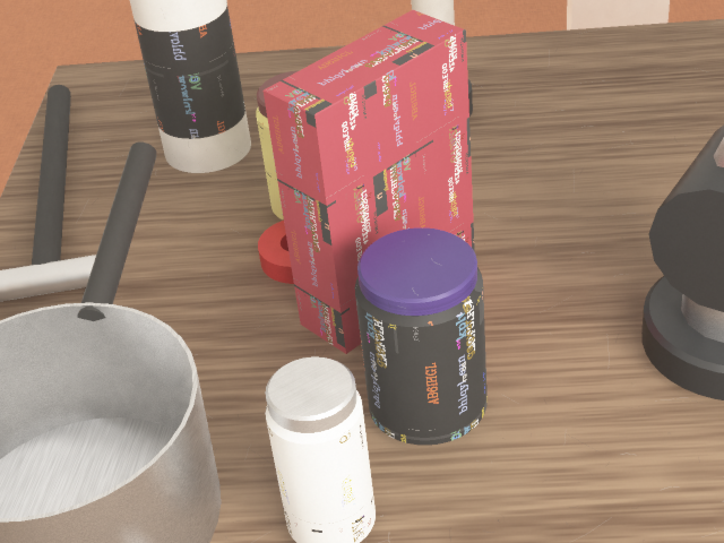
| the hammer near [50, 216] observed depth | 112.3 centimetres |
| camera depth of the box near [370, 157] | 89.7 centimetres |
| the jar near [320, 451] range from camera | 75.6 centimetres |
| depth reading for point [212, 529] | 84.2 centimetres |
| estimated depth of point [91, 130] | 128.4 centimetres |
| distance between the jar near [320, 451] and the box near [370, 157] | 24.3 centimetres |
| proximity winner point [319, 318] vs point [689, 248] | Point [689, 248] |
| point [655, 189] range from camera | 111.4 centimetres |
